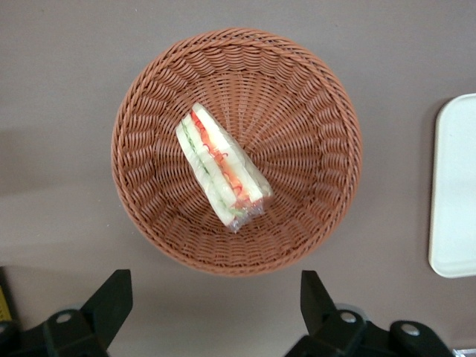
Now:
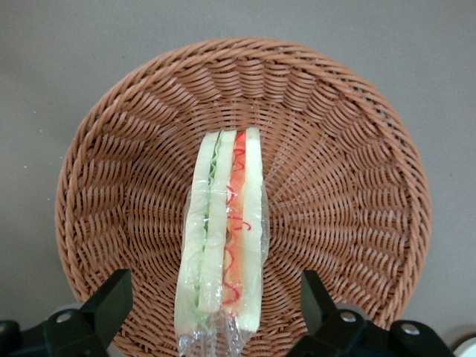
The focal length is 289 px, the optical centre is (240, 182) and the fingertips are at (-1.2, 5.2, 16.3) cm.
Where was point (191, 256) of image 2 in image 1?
[208, 189]
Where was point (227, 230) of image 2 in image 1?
[218, 165]
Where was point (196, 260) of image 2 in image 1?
[212, 189]
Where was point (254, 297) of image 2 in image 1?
[248, 182]
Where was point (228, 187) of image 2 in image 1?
[204, 144]
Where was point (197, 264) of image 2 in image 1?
[214, 191]
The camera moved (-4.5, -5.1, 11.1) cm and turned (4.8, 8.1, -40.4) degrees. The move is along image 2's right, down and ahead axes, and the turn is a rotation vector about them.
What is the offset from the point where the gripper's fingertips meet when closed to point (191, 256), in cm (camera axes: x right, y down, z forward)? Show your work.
In image 1: (208, 189)
Lens distortion: small
With the camera's turn undone = (208, 189) rotated by (-4.8, -8.1, 40.4) degrees = (164, 175)
Disparity in y = 175 - 256 = -81 px
Pixels from centre = 175 - 182 = -7 px
Depth = (focal length * move down - pixels from centre * move ahead) / disparity = (289 * (-5.1) - (-7) * 11.1) / (-81) = (-1473.9 - (-77.7)) / (-81) = -1396.2 / (-81) = 17.2 cm
Right of the camera = (x - centre x) * depth / focal length = (191 - 240) * 17.2 / 289 = -2.9 cm
Down from the camera = (y - centre y) * depth / focal length = (256 - 182) * 17.2 / 289 = 4.4 cm
From the fingertips = (right, down, depth) - fingertips = (-2.9, 4.4, 17.2) - (-1.2, 5.2, 16.3) = (-1.7, -0.8, 0.9) cm
Is that point where the fingertips would close? maybe
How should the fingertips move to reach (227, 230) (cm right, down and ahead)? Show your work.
In image 1: (218, 165)
Lens distortion: small
With the camera's turn undone = (218, 165) rotated by (-4.8, -8.1, 40.4) degrees = (188, 163)
Disparity in y = 163 - 230 = -67 px
Pixels from centre = 163 - 182 = -19 px
Depth = (focal length * move down - pixels from centre * move ahead) / disparity = (289 * (-5.1) - (-19) * 11.1) / (-67) = (-1473.9 - (-210.9)) / (-67) = -1263 / (-67) = 18.9 cm
Right of the camera = (x - centre x) * depth / focal length = (227 - 240) * 18.9 / 289 = -0.9 cm
Down from the camera = (y - centre y) * depth / focal length = (230 - 182) * 18.9 / 289 = 3.1 cm
From the fingertips = (right, down, depth) - fingertips = (-0.9, 3.1, 18.9) - (-1.2, 5.2, 16.3) = (0.3, -2.1, 2.6) cm
Is that point where the fingertips would close? no
